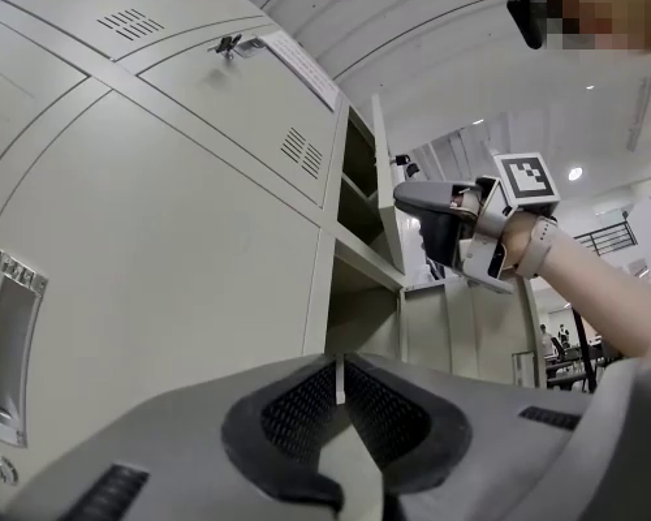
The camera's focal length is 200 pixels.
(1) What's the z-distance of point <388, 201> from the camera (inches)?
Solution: 10.1
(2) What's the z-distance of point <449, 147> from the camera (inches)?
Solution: 140.1
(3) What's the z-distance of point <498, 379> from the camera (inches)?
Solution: 8.9
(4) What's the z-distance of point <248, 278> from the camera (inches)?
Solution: 6.5
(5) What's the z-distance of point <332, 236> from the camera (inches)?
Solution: 10.6
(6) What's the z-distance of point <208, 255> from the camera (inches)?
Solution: 5.7
